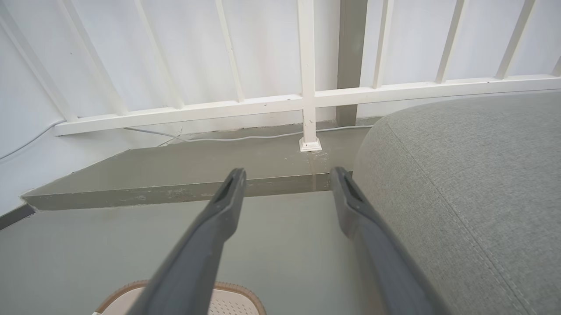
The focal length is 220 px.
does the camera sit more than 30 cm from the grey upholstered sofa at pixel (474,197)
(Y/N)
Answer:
N.
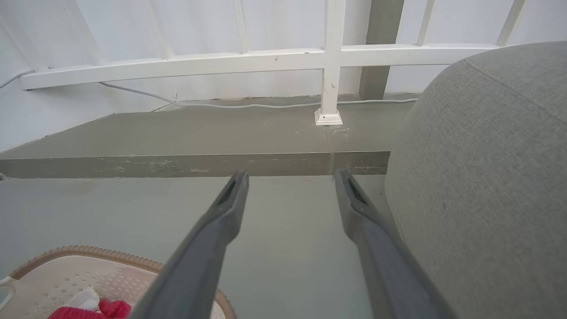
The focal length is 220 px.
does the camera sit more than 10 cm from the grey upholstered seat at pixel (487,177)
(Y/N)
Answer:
Y.
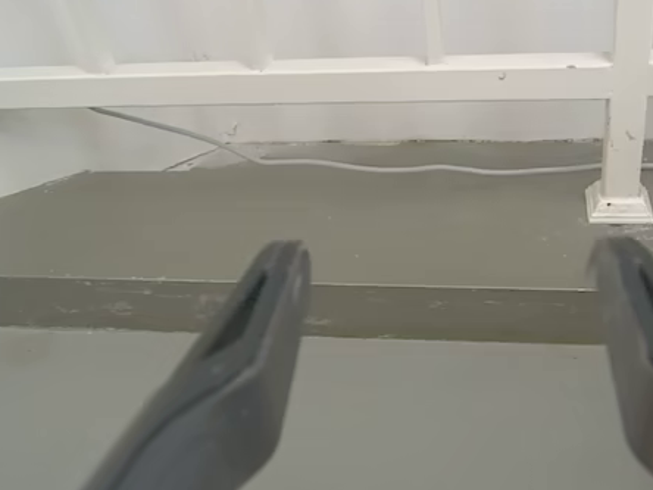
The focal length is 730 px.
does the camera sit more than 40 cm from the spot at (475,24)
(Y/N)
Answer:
Y.
